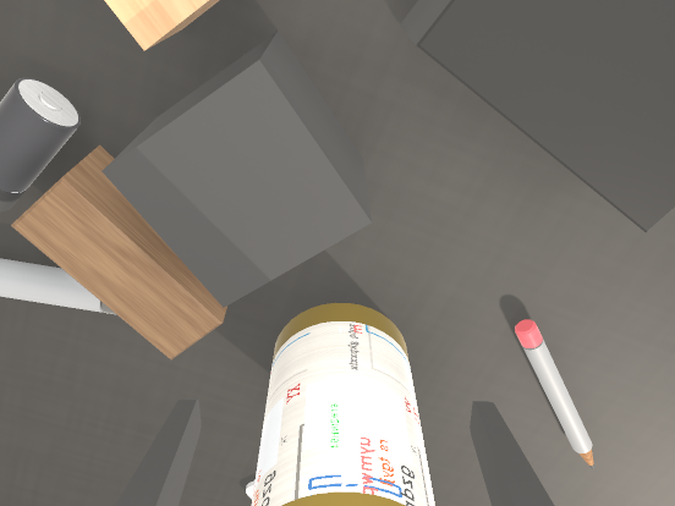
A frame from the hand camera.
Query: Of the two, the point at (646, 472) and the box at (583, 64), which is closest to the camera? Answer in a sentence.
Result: Looking at the point at (646, 472) and the box at (583, 64), the camera sits closer to the box at (583, 64).
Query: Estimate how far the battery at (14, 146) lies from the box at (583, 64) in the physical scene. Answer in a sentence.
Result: The box at (583, 64) and the battery at (14, 146) are 19.8 cm apart.
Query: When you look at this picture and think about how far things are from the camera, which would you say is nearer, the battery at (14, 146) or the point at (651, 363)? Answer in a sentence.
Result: In the comparison between the battery at (14, 146) and the point at (651, 363), the closer to the camera is the battery at (14, 146).
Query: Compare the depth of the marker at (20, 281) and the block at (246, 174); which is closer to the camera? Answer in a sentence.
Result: Looking at the marker at (20, 281) and the block at (246, 174), what sits nearer the lens is the block.
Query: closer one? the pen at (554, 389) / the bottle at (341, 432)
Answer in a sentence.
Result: Of the pen at (554, 389) and the bottle at (341, 432), the one in front from the camera's view is the bottle.
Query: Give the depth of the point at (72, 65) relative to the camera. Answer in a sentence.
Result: The image puts the point at (72, 65) at a depth of 21.7 cm.
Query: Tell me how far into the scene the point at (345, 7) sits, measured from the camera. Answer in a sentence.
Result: Looking through the camera, the point at (345, 7) is about 20.8 cm away.
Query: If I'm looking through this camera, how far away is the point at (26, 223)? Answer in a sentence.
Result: The distance between the lens and the point at (26, 223) is 20.6 cm.
